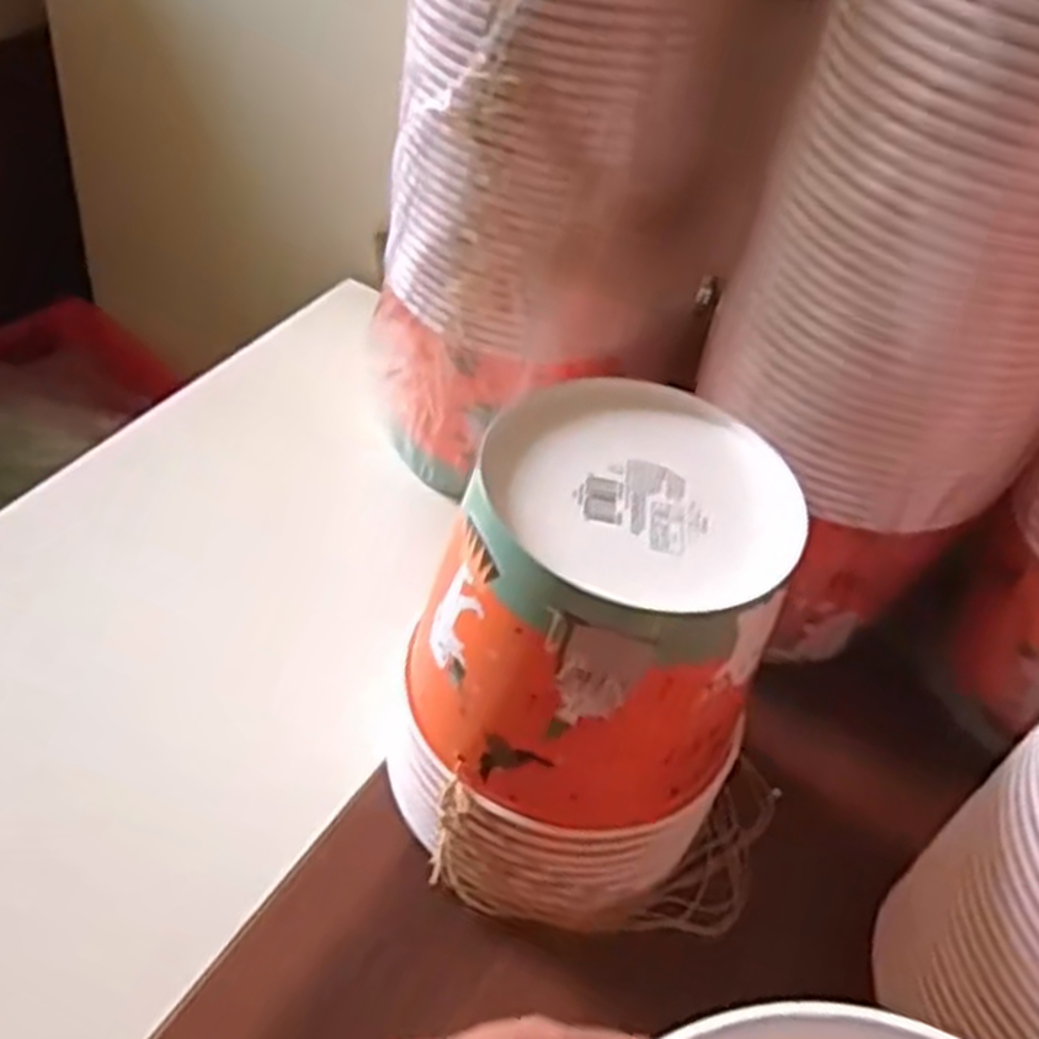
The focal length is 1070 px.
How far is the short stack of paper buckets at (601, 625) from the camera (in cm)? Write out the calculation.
Edge pixels: (598, 378), (598, 930)
Actual size ≈ 24.5 cm
Apparent size = 930 - 378 = 552 px
Depth = focal length · actual size / apparent size = 1070 · 24.5 / 552 = 47.5 cm
